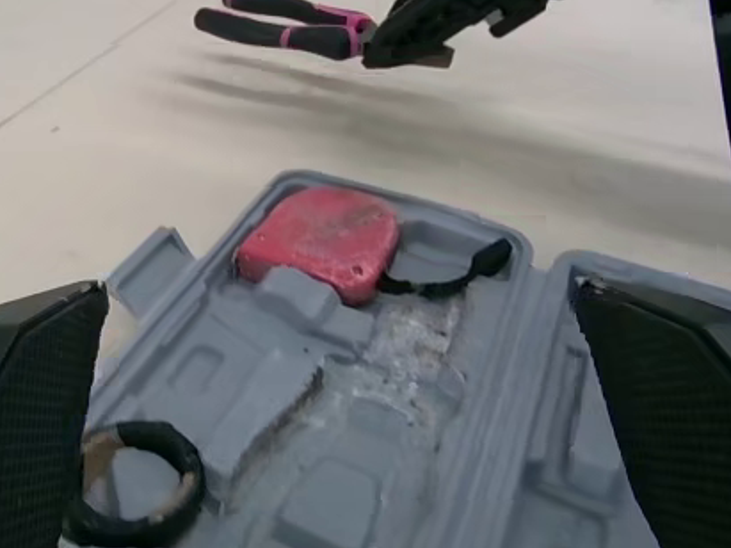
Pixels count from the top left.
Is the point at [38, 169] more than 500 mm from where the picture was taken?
no

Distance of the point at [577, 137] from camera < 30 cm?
no

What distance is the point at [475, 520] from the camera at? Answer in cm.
That's 21.1 cm.

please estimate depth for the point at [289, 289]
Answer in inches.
The camera is 10.9 in from the point at [289, 289].

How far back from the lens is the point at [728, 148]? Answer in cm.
About 42.5 cm.

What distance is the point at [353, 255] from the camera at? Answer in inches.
11.3 in from the camera.

